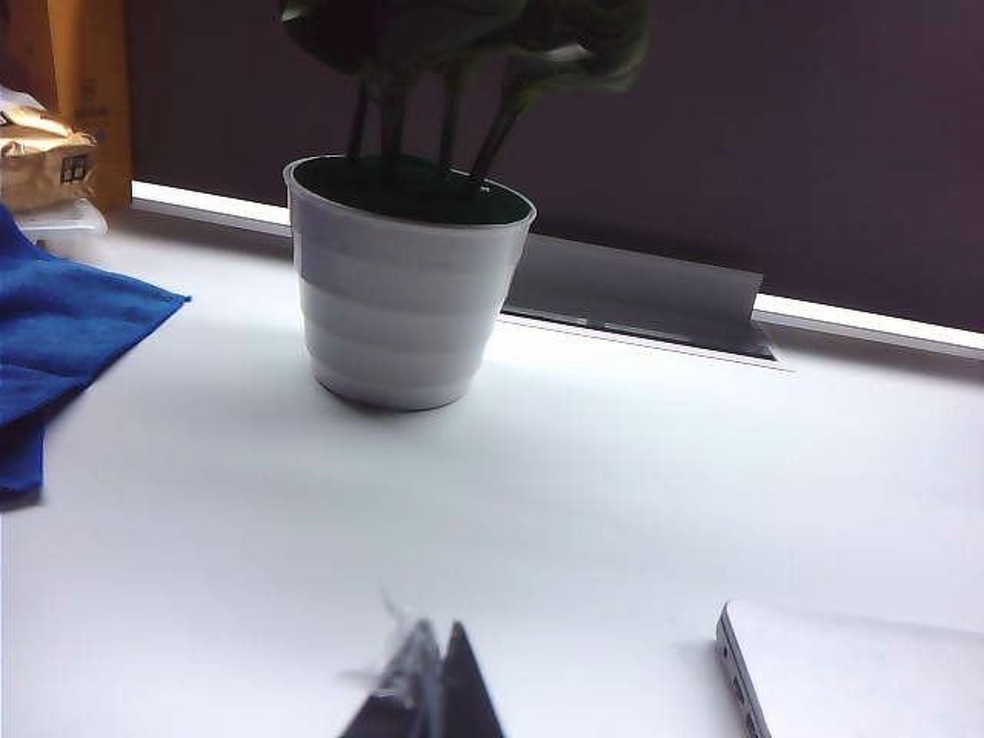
Relative to the gripper, the blue cloth at [62, 345] is on the left.
Moving straight along its axis, the tool tip reaches the level of the blue cloth at [62, 345] after 32.4 centimetres.
